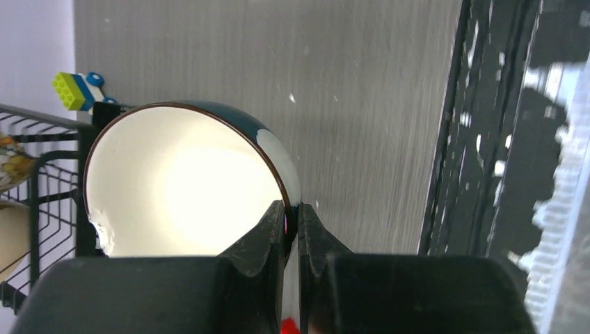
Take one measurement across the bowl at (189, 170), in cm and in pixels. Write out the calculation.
Actual size ~ 11.1 cm
Edge pixels: (83, 179), (298, 177)
Size in the image = sqrt((298 - 83)**2 + (179 - 177)**2) = 215 px
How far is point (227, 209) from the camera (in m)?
0.196
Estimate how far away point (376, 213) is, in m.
0.384
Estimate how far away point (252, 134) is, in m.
0.137
